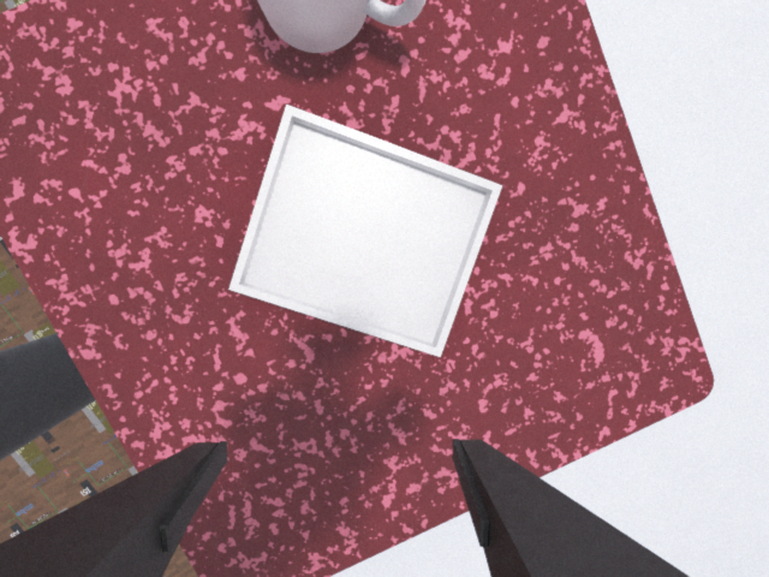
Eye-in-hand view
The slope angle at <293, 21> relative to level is 88°.
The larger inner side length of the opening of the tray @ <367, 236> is 13.3 cm.
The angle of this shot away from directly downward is 8°.
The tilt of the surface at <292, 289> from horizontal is 1°.
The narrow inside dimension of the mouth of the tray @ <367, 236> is 10.8 cm.
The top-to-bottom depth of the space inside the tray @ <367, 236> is 1.3 cm.
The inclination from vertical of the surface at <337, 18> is 2°.
